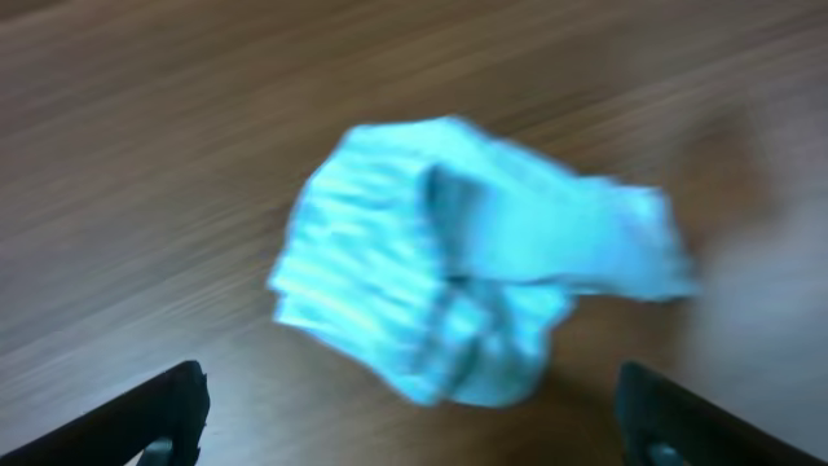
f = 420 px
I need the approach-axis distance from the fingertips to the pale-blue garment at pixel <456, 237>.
111 millimetres
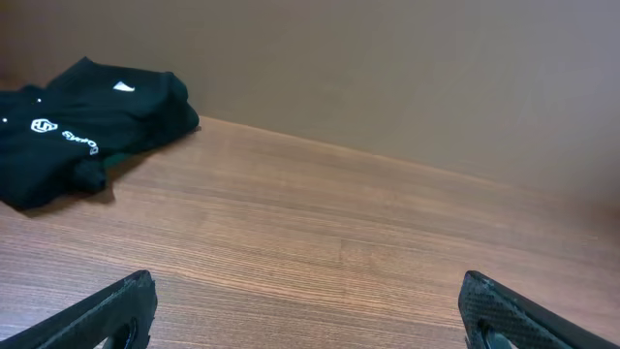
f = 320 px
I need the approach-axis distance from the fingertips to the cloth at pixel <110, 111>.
345 millimetres
